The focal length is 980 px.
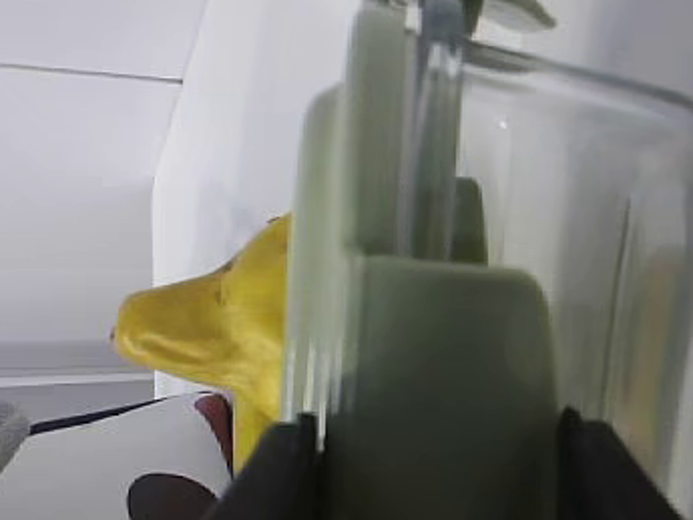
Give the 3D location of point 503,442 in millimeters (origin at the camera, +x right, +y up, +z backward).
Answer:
(17, -20, -108)

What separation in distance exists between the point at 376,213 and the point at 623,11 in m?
0.108

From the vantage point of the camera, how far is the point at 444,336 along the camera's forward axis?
10.8 cm

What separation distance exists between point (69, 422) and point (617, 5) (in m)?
0.394

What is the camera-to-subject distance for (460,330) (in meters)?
0.108

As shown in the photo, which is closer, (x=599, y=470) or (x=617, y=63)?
(x=599, y=470)

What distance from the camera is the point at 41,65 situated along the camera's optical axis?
2.428 ft

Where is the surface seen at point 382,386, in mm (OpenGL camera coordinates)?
(4, -14, -107)

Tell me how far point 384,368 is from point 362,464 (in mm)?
11

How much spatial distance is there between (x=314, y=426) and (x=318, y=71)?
0.325m

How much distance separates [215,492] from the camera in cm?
47.0

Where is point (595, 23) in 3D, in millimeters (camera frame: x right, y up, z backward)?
(55, 52, -214)

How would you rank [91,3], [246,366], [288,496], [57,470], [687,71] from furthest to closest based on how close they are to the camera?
1. [91,3]
2. [57,470]
3. [246,366]
4. [687,71]
5. [288,496]

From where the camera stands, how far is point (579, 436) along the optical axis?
10.5 centimetres

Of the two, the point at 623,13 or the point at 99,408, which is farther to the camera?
the point at 99,408

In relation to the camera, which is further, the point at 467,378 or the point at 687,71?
the point at 687,71

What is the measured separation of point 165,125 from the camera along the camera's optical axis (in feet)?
2.761

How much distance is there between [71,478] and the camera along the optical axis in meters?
0.461

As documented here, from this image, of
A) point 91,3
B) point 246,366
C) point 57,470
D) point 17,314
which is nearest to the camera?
point 246,366

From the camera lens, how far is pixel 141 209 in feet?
3.225

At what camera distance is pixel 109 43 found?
2.381 feet
